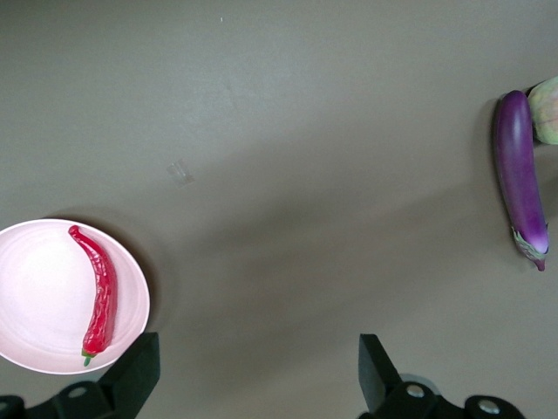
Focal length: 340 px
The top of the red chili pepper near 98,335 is 22 mm above the work surface.
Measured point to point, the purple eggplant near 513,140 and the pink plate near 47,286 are 579 mm apart.
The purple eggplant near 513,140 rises 35 mm from the work surface.
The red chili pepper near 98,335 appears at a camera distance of 408 mm.
